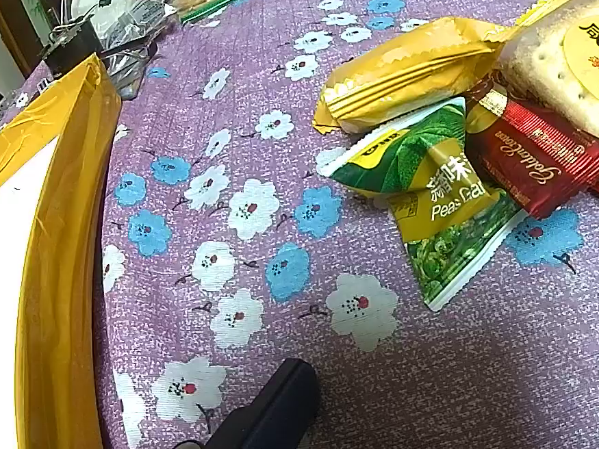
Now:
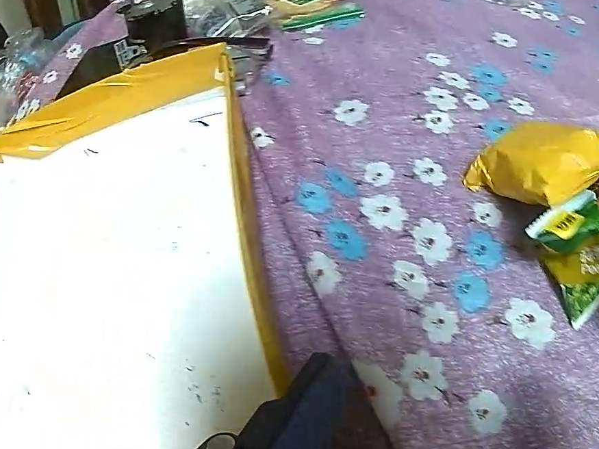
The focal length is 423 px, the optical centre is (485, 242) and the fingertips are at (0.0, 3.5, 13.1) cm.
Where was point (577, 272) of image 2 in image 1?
[426, 219]
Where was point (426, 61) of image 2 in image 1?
[316, 9]
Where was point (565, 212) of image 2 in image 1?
[391, 131]
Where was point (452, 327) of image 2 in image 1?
[253, 323]
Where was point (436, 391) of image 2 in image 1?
[195, 410]
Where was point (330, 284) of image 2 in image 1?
[112, 280]
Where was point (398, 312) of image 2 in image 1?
[182, 312]
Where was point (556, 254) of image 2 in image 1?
[385, 196]
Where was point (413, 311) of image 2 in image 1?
[203, 308]
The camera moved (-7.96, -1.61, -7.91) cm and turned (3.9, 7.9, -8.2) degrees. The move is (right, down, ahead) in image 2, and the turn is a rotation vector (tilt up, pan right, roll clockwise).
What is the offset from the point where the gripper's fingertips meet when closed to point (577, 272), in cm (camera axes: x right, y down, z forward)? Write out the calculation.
In image 1: (426, 219)
Lens distortion: small
Corrected for the turn = (426, 219) rotated by (-3.9, -7.9, 8.2) degrees = (367, 235)
Disparity in x = 367 - 577 = -210 px
Pixels from centre = 367 - 485 = -118 px
Depth = (focal length * move right - pixels from centre * move ahead) / disparity = (423 * (-7.96) - (-118) * (-7.91)) / (-210) = (-3367.08 - 933.38) / (-210) = -4300.46 / (-210) = 20.5 cm
Right of the camera = (x - centre x) * depth / focal length = (577 - 485) * 20.5 / 423 = 4.5 cm
Down from the camera = (y - centre y) * depth / focal length = (272 - 242) * 20.5 / 423 = 1.5 cm
From the fingertips = (right, down, depth) - fingertips = (4.5, 1.5, 20.5) - (0.0, 3.5, 13.1) = (4.5, -2.0, 7.4) cm
Between the fingers? no
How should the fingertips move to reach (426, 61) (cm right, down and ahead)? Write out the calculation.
In image 1: (316, 9)
Lens distortion: too large to triangulate
Depth by eye: about 31.5 cm
Right of the camera: about -4.7 cm
Down from the camera: about -14.5 cm
From the fingertips = (right, down, depth) - fingertips = (-4.7, -14.5, 31.5) - (0.0, 3.5, 13.1) = (-4.7, -18.0, 18.4) cm
Between the fingers? no
